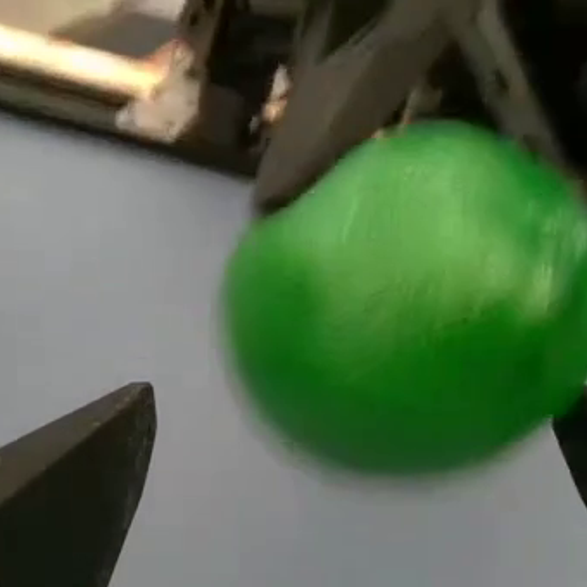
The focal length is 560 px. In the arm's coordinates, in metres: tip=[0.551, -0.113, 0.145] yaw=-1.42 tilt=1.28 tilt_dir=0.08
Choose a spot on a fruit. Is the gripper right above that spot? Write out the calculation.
Fruit: pixel (420, 296)
Spot straight below the gripper: (349, 413)
Gap right in the picture ≈ -0.001 m
Gap up in the picture ≈ -0.010 m, after correcting for the viewing angle (in raw pixels, the point is above the landing spot)
Picture right, in the arm's axes = (cos(yaw), sin(yaw)) = (cos(-1.42), sin(-1.42)) = (0.150, -0.989)
Picture up, in the arm's axes = (-sin(yaw), cos(yaw)) = (0.989, 0.150)
Move = gap right × picture right + gap up × picture up = -0.001 × (0.150, -0.989) + (-0.010) × (0.989, 0.150) = (-0.010, -0.001) m
New position = tip + move = (0.551, -0.113) + (-0.010, -0.001) = (0.541, -0.114) m
Distance to move = √((-0.010)² + (-0.001)²) = 0.010 m
Lined up (within 0.02 m)? 0.010 < 0.02, so yes
